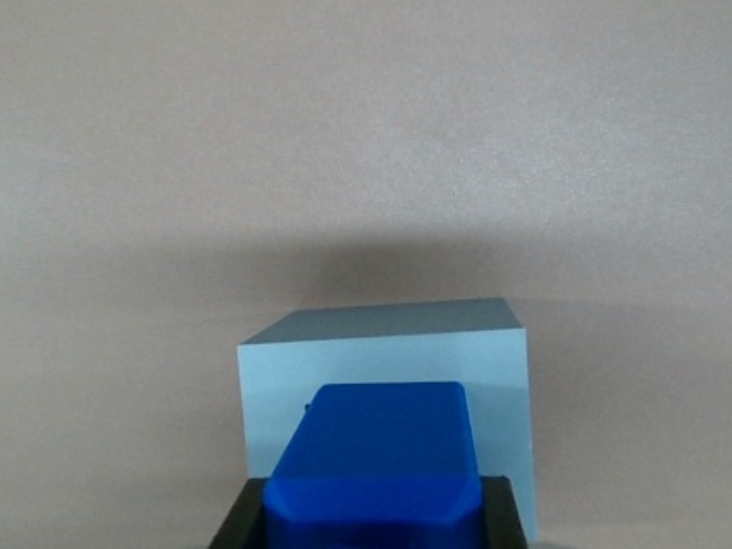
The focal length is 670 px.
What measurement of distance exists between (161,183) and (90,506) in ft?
0.49

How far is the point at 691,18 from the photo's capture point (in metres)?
0.26

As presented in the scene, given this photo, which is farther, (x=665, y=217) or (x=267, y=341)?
(x=665, y=217)

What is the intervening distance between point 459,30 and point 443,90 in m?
0.03

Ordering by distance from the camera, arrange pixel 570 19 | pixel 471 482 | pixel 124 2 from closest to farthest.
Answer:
pixel 471 482
pixel 570 19
pixel 124 2

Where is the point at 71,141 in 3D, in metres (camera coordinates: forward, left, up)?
(0.298, 0.127, 0.058)

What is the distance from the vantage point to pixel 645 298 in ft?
0.90

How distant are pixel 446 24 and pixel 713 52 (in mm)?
112

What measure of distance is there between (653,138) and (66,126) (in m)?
0.25

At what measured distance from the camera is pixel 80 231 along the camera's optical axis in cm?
30.1

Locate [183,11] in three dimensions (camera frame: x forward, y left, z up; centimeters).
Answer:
(28.7, 7.7, 11.2)

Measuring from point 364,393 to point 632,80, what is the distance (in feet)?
0.58

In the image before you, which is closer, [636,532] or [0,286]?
[636,532]

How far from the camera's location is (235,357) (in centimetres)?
29.8

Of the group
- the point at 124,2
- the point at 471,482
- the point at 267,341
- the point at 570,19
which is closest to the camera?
the point at 471,482

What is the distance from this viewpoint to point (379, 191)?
0.28m

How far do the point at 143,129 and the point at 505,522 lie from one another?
0.774 feet

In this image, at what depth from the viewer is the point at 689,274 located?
0.892ft

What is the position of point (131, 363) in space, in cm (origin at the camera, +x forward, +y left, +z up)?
(30.4, 10.3, -4.0)

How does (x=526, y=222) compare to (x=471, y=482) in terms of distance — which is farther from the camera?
(x=526, y=222)

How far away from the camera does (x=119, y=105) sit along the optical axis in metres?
0.29

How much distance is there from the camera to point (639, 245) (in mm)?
273

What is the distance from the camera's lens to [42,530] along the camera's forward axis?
316mm
